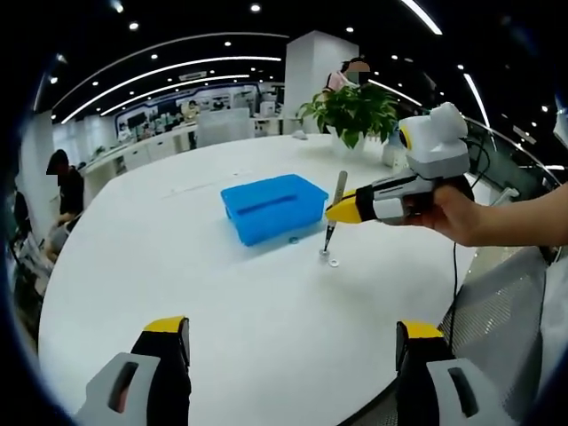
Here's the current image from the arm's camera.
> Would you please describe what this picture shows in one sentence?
In an office-like room, a person's hand holds a white, black and yellow gripper that grasps a slender tool over small metal pieces on a white table, near a blue bin and a leafy green plant.
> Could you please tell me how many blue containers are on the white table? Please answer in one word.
One
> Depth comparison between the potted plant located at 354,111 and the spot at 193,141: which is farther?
The spot at 193,141.
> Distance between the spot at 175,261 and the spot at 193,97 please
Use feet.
18.1 ft.
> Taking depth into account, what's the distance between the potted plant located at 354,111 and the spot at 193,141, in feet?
12.0 ft.
